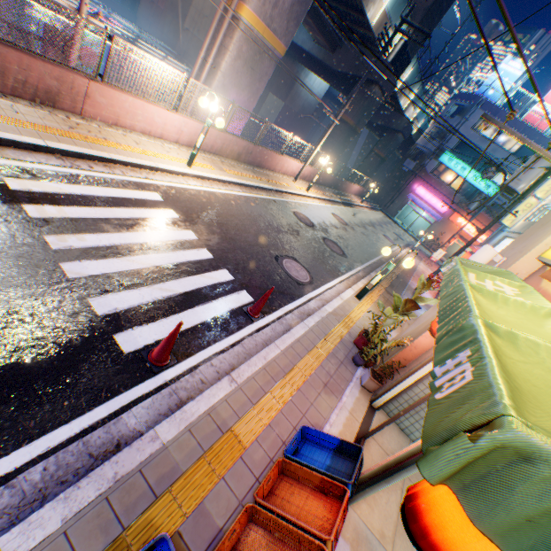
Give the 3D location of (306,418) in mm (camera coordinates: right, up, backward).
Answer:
(524, -2378, -4704)

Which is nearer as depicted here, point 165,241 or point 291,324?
point 165,241

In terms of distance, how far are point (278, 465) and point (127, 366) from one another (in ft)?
7.92

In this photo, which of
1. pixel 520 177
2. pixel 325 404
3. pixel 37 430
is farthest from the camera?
pixel 520 177

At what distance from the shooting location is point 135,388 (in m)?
3.72

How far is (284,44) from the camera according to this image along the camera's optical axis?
505 inches

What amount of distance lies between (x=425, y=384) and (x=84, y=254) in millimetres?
6703

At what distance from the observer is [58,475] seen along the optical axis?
273cm

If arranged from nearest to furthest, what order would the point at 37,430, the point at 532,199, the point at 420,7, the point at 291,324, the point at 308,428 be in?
1. the point at 37,430
2. the point at 308,428
3. the point at 291,324
4. the point at 420,7
5. the point at 532,199

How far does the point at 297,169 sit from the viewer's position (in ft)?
60.8

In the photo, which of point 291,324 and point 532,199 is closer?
point 291,324

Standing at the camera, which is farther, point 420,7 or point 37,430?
point 420,7

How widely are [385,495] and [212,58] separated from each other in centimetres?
1473

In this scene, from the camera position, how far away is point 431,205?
36.2 m

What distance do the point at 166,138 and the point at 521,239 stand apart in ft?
35.6

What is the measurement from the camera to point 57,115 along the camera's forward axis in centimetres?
728

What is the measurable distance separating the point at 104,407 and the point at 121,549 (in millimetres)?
1403

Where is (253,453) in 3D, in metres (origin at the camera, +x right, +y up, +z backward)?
(-0.29, -2.37, -3.76)

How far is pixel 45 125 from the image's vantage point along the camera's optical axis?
665 cm

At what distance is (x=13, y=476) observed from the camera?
257cm

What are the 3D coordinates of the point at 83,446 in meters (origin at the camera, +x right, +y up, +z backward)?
(-2.02, -1.80, -2.99)

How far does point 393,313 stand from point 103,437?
20.6 feet

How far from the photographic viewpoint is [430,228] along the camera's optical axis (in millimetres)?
36903
